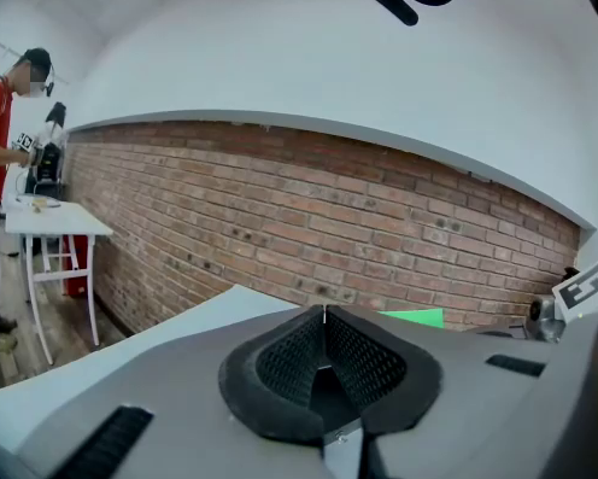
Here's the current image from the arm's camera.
**Question:** From the camera's point of view, is point (397, 339) or point (327, 205) farther away?
**Answer:** Point (327, 205).

**Question:** Can you measure point (328, 267) to point (397, 339) in millimetres?
**Answer:** About 601 millimetres.

**Question:** Say the depth of point (200, 183). [millimetres]
**Answer:** About 769 millimetres.

**Question:** If you measured straight from point (390, 295) to point (327, 205) with a ruler, what would you get in millimetres?
**Answer:** About 409 millimetres.

**Question:** Estimate the camera's range to point (390, 295). [millimetres]
**Answer:** About 617 millimetres.

**Question:** the depth at point (212, 129) in millimetres?
**Answer:** About 747 millimetres.

